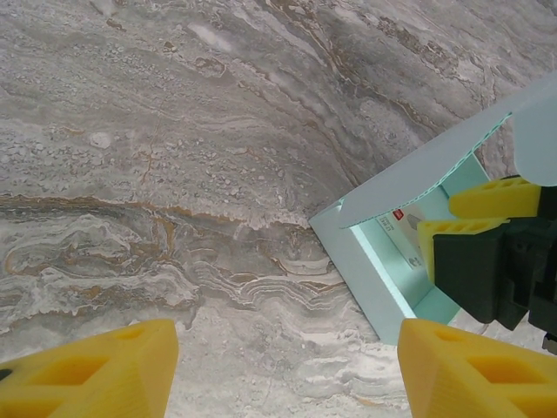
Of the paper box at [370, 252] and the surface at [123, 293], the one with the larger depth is the paper box at [370, 252].
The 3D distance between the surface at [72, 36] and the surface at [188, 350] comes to 20 centimetres.
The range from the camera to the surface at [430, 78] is 36 centimetres.
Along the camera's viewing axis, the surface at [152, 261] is 19 centimetres out.
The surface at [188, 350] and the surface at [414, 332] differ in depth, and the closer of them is the surface at [414, 332].
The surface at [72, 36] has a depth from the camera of 20 centimetres.
